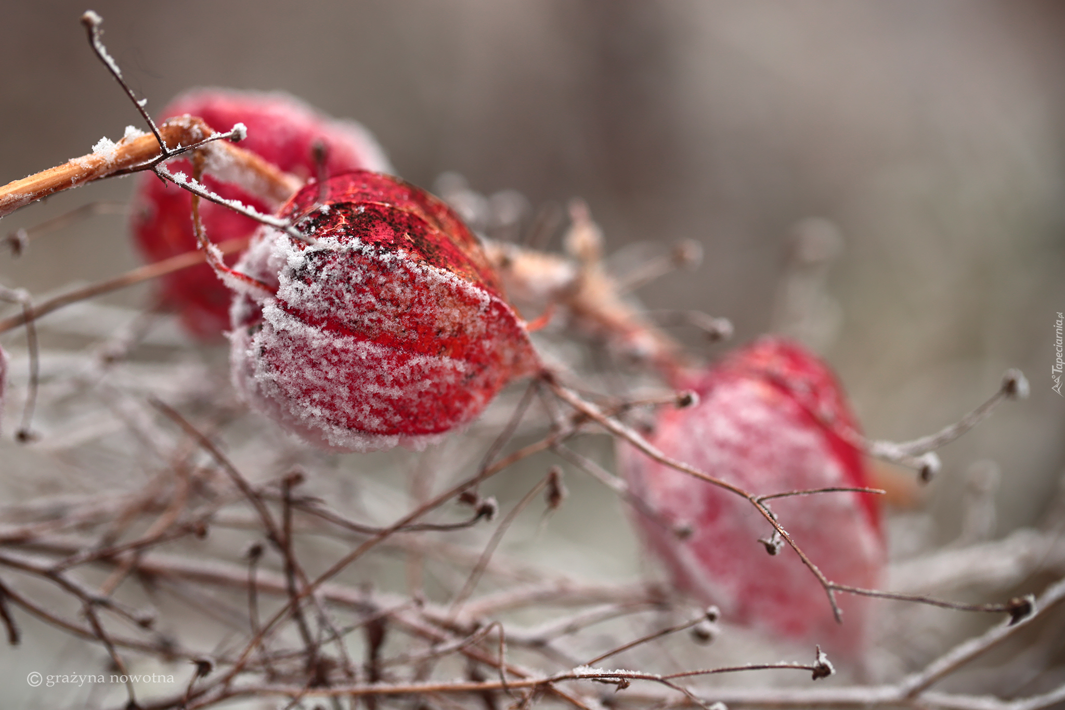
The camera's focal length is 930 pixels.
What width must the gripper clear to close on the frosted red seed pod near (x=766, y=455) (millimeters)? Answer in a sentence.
The frosted red seed pod near (x=766, y=455) is roughly 38 millimeters across.
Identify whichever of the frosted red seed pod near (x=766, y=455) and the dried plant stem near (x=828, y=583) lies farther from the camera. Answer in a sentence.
In this photo, of the frosted red seed pod near (x=766, y=455) and the dried plant stem near (x=828, y=583), the more distant one is the frosted red seed pod.
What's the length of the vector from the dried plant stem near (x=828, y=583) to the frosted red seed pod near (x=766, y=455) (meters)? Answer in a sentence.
From the dried plant stem near (x=828, y=583) to the frosted red seed pod near (x=766, y=455) it is 0.031 meters.
